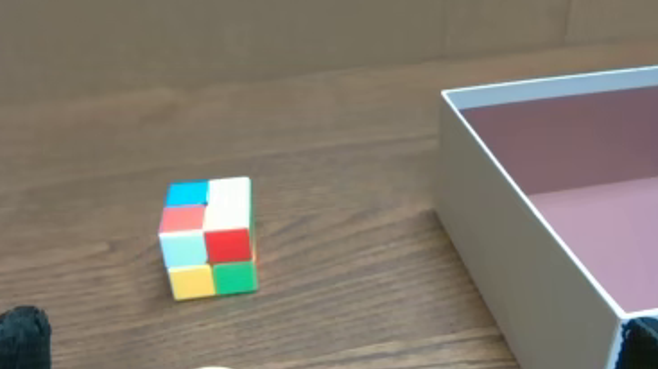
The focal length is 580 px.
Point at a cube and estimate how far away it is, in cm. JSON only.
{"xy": [205, 219], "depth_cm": 32.3}
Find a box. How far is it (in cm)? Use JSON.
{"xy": [651, 194], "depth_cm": 41.1}
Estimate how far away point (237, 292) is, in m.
0.343
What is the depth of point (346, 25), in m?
0.604
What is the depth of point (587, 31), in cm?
65.8
